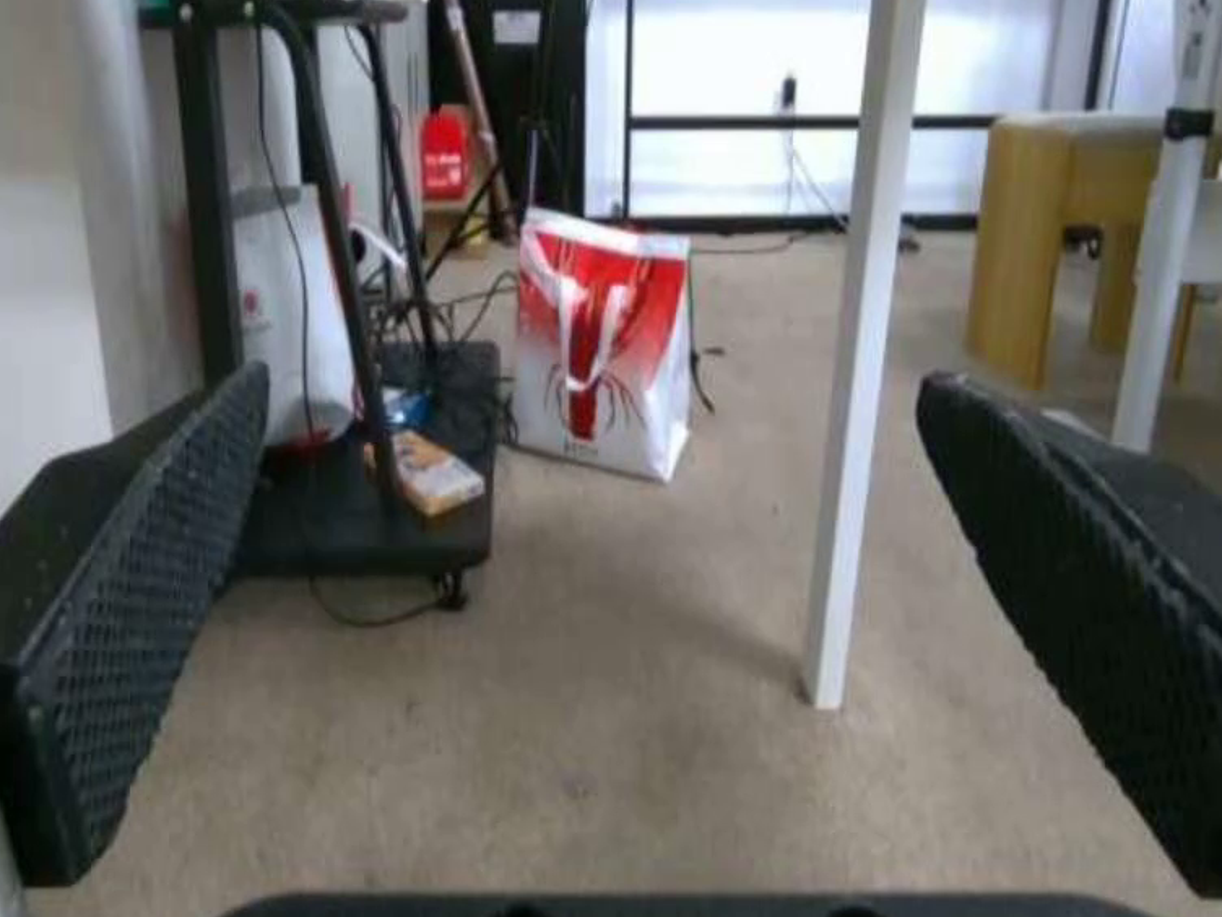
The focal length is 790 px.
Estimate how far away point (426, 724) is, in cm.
88.3
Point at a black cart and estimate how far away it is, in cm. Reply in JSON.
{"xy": [366, 498], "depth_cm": 112.7}
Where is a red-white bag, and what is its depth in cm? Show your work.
Position in the image: (602, 343)
Edge pixels: (516, 342), (691, 349)
Size in the image = √((691 - 516)² + (349 - 342)²) = 175 px
True size ≈ 30.5 cm
Depth = focal length × true size / size in the image = 790 × 30.5 / 175 = 137.7 cm
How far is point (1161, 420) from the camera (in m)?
1.548
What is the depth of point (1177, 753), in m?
0.076
